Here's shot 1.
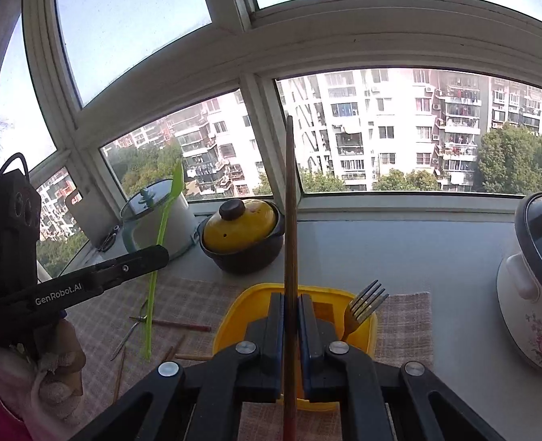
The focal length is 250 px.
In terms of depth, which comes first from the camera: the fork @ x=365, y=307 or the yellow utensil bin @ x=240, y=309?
The fork
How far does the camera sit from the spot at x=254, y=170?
23.7 inches
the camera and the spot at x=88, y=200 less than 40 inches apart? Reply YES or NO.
YES
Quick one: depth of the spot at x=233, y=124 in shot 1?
21.0 inches
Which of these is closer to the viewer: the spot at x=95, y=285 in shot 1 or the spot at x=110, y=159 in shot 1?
The spot at x=95, y=285 in shot 1
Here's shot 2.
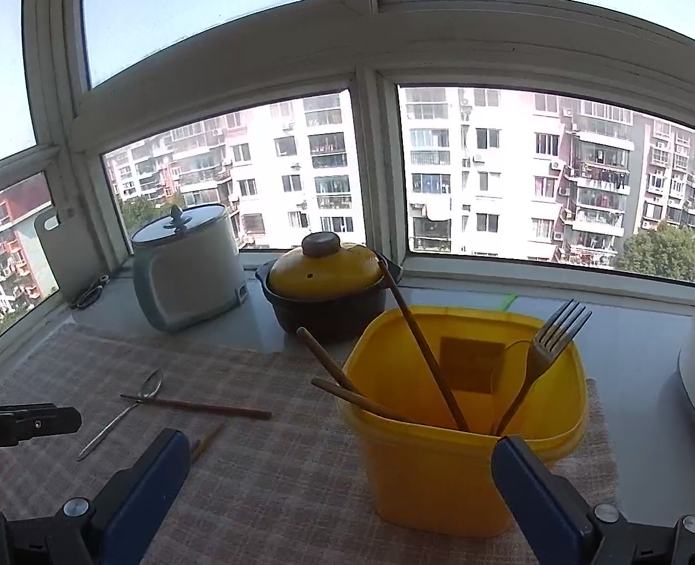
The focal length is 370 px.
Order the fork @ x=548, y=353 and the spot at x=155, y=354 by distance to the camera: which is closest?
The fork @ x=548, y=353
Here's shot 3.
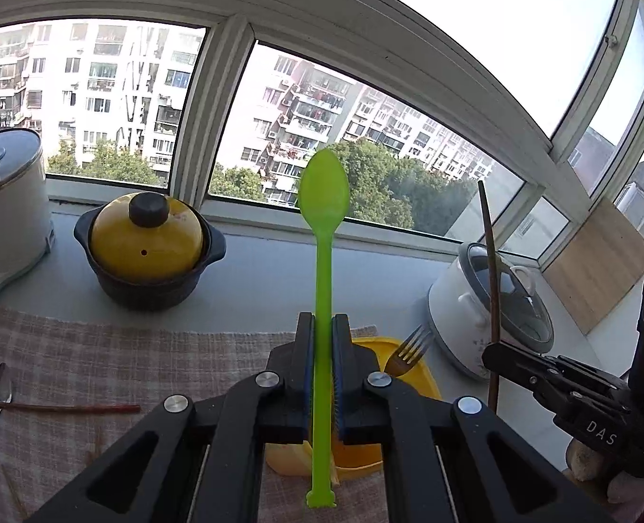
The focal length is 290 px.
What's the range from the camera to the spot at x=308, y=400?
3.0 inches
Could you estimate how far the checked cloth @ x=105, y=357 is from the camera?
9.8 inches
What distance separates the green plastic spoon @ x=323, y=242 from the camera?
5.0 inches
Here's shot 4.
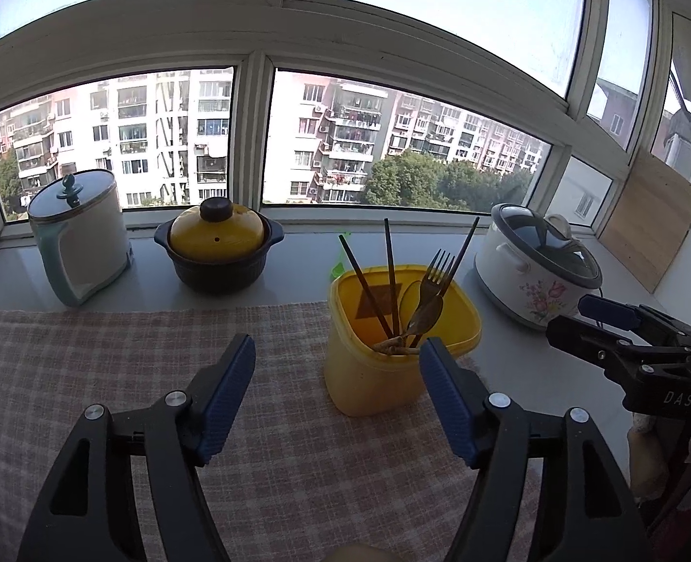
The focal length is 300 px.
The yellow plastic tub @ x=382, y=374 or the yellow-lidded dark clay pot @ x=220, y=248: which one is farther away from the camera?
The yellow-lidded dark clay pot
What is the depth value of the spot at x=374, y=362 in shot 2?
9.4 inches
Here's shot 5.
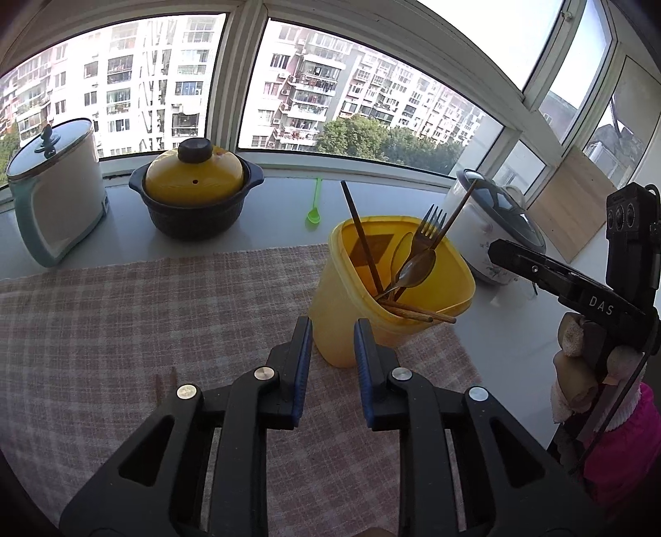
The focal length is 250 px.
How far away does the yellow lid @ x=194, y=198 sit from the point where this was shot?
10.5 inches
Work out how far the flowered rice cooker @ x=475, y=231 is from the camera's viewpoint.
16.7 inches
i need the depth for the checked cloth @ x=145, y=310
9.2 inches
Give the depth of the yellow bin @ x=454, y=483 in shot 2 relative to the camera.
6.8 inches
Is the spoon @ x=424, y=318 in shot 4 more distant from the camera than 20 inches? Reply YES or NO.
NO
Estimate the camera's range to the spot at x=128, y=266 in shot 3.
10.2 inches
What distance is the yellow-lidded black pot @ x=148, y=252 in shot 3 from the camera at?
10.7 inches
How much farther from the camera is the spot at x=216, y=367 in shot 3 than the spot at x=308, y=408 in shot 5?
3.1 inches
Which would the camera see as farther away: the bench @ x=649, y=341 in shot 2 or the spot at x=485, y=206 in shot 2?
The spot at x=485, y=206 in shot 2
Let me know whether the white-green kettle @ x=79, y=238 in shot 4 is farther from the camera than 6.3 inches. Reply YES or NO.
YES
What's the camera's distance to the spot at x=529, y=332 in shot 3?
15.2 inches
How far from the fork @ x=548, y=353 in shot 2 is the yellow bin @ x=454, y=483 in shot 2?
4.0 inches
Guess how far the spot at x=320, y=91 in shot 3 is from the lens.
16.1 inches
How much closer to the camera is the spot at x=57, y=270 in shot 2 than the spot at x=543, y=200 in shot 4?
5.7 inches
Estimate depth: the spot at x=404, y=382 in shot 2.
10.5 inches
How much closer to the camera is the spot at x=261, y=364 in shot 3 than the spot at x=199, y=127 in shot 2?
10.7 inches
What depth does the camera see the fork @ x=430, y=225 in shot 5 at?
10.6 inches
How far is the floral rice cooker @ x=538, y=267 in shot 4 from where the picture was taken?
16.3 inches
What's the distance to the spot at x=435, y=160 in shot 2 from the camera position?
20.9 inches
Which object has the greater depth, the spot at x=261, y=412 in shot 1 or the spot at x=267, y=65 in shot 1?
The spot at x=267, y=65 in shot 1
